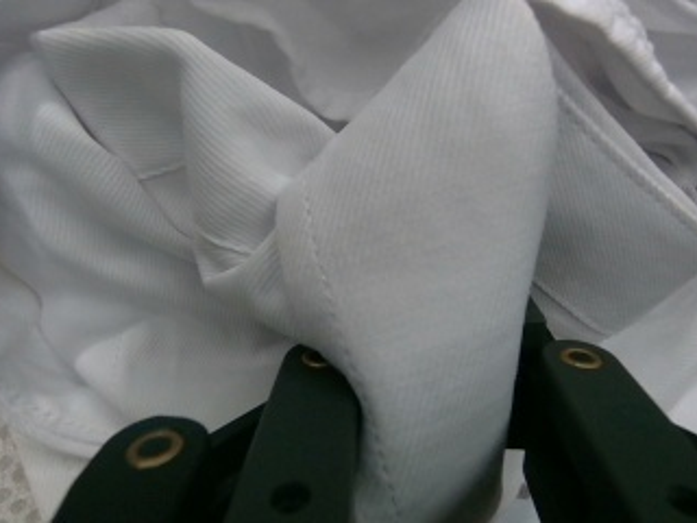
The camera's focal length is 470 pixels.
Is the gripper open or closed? The gripper is partly open, with a fold of cloth between its fingers.
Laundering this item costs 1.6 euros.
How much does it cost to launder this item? It costs 1.6 euros to launder.
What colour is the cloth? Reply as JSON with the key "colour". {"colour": "white"}
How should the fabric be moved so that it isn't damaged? Lift it slowly and gently, without tugging hard on the seams.
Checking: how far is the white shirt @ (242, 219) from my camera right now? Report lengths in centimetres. Roughly 9.4 centimetres.
